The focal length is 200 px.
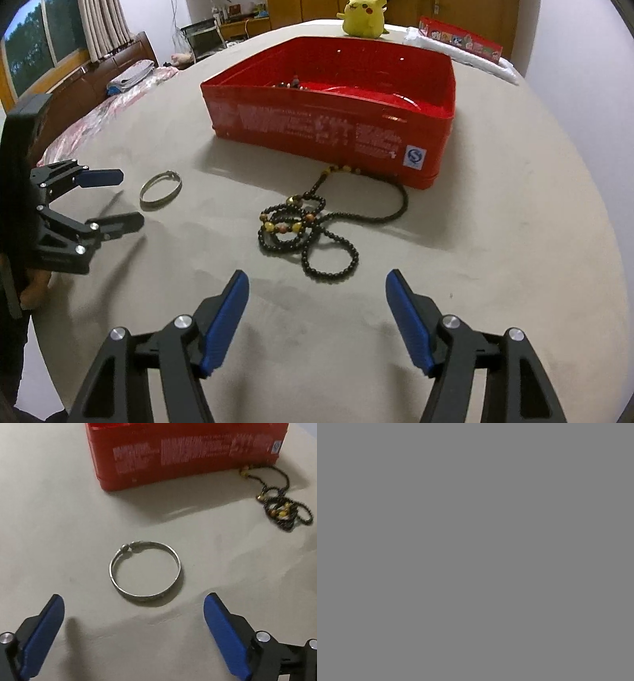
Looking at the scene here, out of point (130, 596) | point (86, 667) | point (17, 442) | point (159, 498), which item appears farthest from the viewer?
point (17, 442)

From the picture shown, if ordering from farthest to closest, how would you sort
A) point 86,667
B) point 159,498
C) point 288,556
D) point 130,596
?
point 159,498 > point 288,556 > point 130,596 > point 86,667

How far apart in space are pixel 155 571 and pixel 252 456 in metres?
0.19

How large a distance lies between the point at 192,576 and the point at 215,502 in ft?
0.27

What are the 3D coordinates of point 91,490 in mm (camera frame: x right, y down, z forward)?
(-65, -62, 187)

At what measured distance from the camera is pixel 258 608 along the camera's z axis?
12.7 centimetres

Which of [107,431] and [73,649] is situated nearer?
[73,649]

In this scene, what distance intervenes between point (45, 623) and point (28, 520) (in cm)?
12.6

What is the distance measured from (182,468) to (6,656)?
0.668ft

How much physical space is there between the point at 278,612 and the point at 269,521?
87 mm

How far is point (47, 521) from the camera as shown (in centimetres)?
16.4

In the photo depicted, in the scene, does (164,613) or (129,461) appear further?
(129,461)

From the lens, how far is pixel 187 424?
0.15m

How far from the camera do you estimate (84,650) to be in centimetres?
10.9

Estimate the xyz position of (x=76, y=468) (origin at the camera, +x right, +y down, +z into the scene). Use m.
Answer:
(-0.094, -0.097, 0.209)

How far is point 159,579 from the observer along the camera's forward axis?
0.14 meters

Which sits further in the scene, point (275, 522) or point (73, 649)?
point (275, 522)

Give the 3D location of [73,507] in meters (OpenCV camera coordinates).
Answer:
(-0.079, -0.041, 0.174)

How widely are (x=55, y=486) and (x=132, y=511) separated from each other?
9.6 centimetres

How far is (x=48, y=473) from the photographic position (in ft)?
0.68

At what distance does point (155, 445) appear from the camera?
16.1cm

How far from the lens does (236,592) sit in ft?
0.44

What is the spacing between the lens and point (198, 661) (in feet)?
0.36
